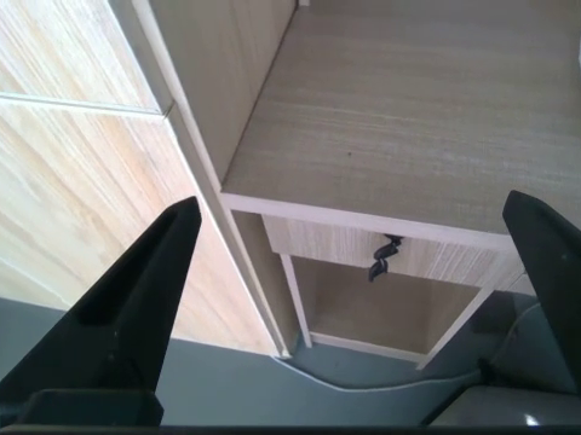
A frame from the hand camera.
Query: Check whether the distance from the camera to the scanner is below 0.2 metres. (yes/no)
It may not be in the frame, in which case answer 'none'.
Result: none
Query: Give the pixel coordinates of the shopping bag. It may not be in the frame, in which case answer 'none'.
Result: none
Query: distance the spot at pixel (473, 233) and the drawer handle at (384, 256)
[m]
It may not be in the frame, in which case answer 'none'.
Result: 0.085
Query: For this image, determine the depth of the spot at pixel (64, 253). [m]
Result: 0.553
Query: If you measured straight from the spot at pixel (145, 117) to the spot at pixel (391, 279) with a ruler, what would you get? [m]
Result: 0.704
